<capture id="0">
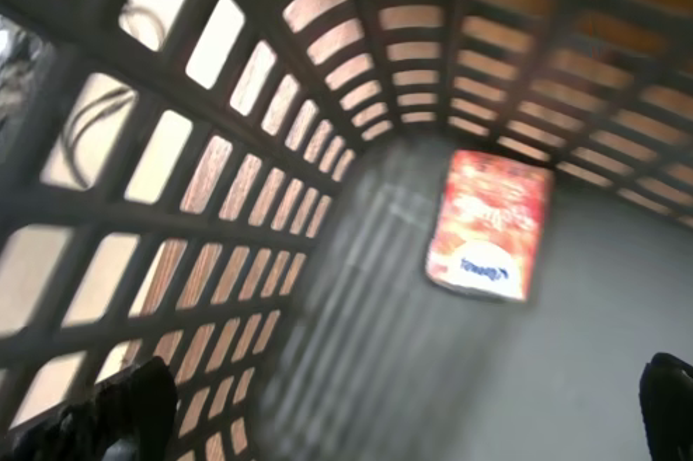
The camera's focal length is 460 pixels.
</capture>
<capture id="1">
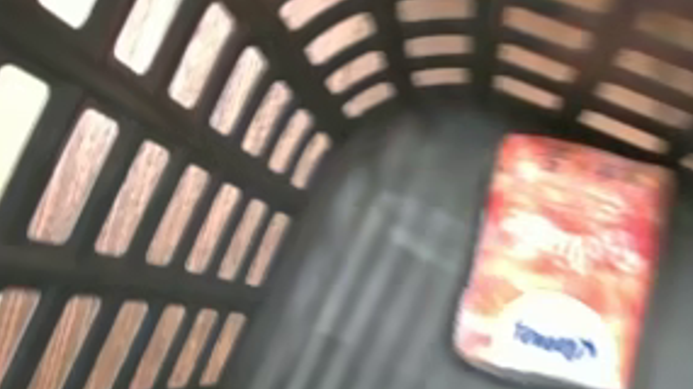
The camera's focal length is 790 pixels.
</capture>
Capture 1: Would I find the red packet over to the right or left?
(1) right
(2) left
1
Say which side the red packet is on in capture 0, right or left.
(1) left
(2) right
2
